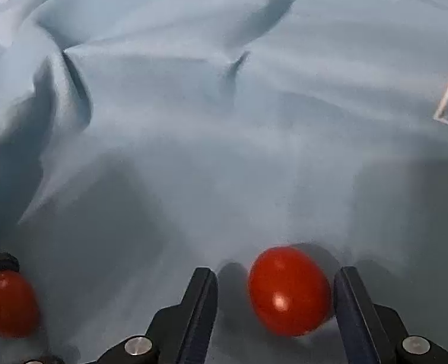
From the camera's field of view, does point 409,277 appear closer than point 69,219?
Yes

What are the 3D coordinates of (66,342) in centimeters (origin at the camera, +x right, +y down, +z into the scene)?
(-6.8, 6.6, 13.4)

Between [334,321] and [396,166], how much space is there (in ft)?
0.207

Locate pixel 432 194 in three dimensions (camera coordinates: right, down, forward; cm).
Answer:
(7.7, 0.4, 12.1)

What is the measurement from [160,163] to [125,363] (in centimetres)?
10.4

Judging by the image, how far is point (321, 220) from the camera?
0.133m

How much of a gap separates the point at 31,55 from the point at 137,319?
16.5cm

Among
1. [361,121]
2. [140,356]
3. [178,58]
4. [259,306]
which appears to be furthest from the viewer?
[178,58]

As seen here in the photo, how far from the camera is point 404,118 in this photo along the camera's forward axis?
127 millimetres

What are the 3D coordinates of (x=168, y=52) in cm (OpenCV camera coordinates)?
(-2.7, -6.0, 16.2)

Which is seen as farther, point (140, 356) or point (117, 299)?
point (117, 299)

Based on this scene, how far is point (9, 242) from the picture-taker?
16.5cm

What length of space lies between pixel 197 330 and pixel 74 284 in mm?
82

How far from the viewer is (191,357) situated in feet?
0.264

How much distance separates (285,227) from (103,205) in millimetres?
84

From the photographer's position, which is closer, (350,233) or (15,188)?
(350,233)

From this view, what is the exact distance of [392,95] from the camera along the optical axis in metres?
0.128

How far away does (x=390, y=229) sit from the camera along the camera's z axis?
12.3 cm

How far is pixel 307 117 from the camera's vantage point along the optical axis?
0.471 ft

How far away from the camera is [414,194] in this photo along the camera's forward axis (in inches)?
4.87

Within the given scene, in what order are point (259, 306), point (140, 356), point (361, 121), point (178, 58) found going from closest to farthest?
point (140, 356)
point (259, 306)
point (361, 121)
point (178, 58)

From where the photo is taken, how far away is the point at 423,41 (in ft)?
0.504

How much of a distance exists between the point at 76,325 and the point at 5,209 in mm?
72
